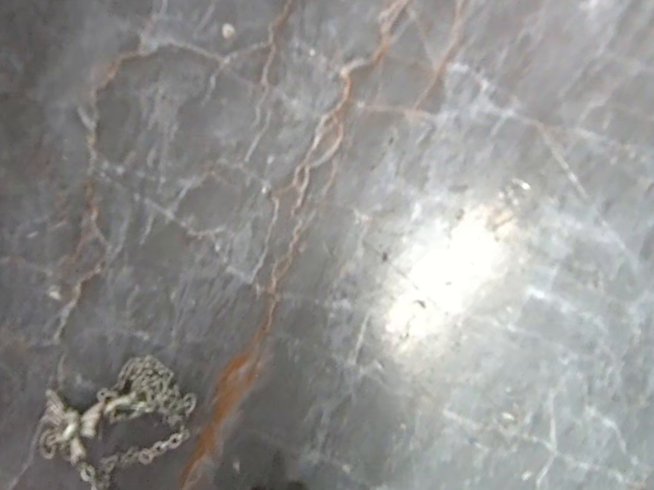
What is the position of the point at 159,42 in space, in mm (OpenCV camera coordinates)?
(-28, -32, 83)

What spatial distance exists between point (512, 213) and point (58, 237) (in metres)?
0.081

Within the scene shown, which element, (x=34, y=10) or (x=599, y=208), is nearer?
(x=34, y=10)

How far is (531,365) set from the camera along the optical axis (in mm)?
105

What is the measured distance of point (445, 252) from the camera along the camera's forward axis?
9.8 cm

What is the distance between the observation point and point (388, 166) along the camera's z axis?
9.3 cm

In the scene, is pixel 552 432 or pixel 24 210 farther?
pixel 552 432

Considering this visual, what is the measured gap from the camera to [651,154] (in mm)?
100

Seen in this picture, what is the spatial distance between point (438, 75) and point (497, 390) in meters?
0.057

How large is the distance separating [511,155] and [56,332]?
0.086m

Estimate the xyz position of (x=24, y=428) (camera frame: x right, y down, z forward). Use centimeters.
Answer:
(-5.6, 3.2, 9.2)

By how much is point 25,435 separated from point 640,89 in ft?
0.410

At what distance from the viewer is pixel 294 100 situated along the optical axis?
0.088 m

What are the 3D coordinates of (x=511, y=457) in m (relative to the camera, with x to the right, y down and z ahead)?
(0.036, 0.039, 0.108)

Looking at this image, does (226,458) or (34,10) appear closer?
(34,10)

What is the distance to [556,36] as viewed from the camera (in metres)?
0.093

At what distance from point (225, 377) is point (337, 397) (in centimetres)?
2.1

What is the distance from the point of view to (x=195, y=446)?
0.098m

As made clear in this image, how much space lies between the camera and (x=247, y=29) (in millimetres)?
85

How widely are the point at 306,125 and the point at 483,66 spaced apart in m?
0.032

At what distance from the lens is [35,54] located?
80mm
